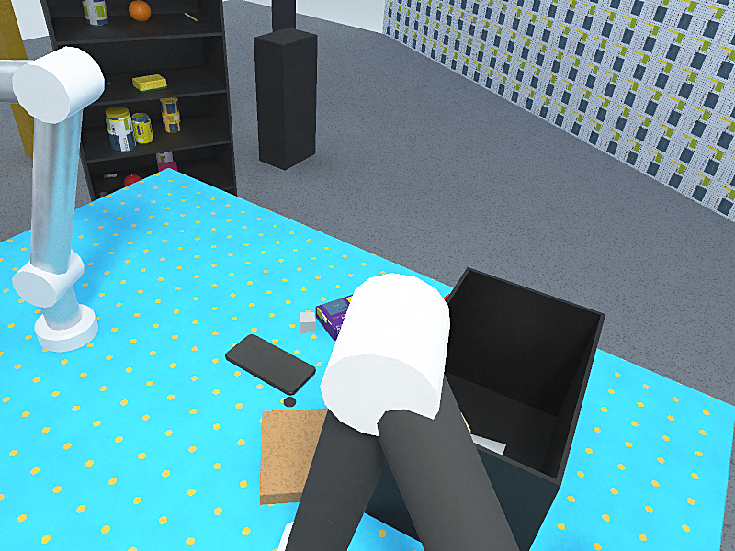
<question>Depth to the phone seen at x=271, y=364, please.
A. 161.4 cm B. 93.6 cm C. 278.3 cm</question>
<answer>B</answer>
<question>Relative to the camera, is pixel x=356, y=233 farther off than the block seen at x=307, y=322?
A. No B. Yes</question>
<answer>B</answer>
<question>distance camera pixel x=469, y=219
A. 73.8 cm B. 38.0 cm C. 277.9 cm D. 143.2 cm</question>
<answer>C</answer>
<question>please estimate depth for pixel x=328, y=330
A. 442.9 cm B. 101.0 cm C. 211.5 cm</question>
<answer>B</answer>
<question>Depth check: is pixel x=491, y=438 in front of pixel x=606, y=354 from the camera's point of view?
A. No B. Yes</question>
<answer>B</answer>
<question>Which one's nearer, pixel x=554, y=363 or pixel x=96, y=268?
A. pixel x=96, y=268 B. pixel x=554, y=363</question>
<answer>B</answer>
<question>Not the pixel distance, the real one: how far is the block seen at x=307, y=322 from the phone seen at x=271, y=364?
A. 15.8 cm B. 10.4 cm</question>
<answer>B</answer>
